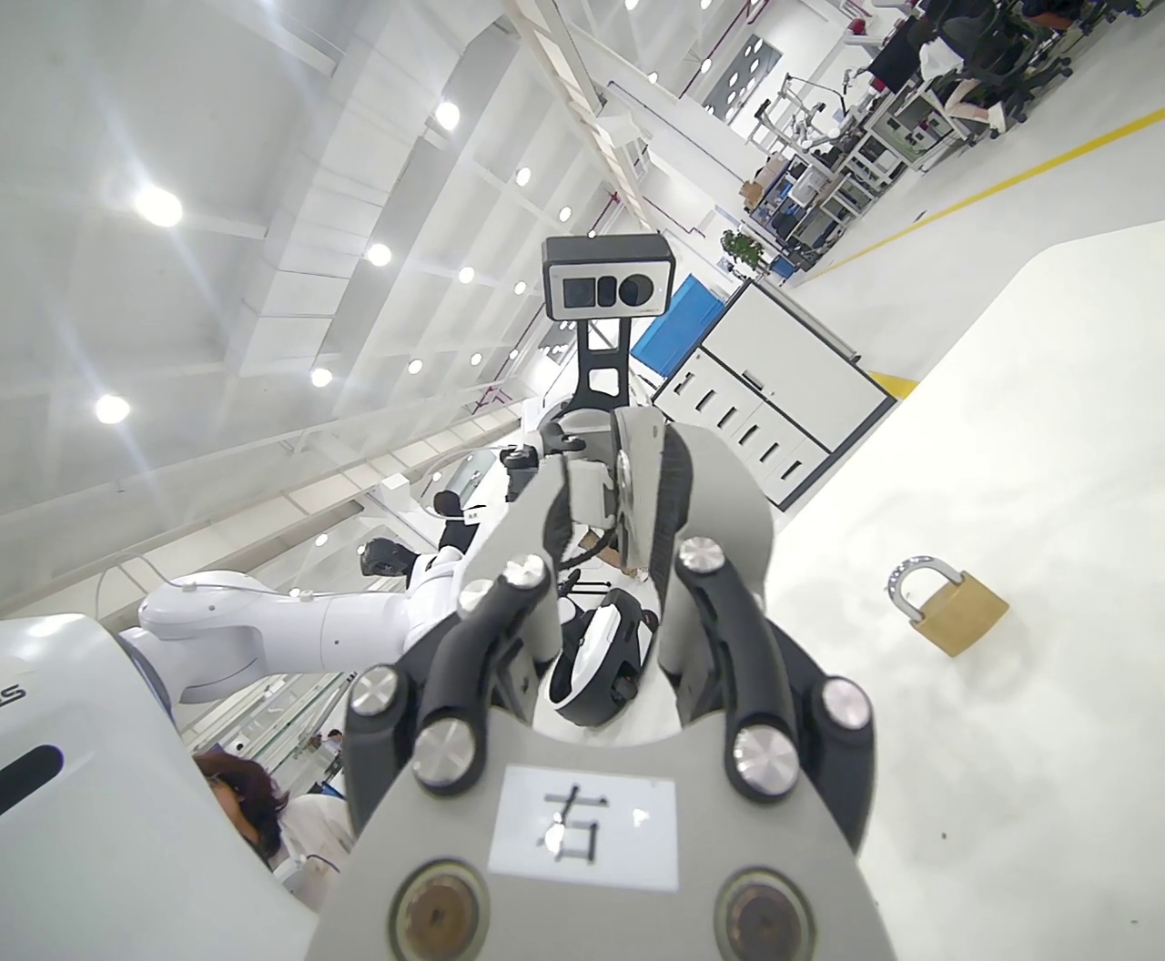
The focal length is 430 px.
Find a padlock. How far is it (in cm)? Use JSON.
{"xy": [960, 612], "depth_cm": 23.8}
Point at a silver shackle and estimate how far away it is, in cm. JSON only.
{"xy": [920, 561], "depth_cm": 24.0}
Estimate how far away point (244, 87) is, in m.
2.15
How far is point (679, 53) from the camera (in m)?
5.26
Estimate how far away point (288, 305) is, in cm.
317.0
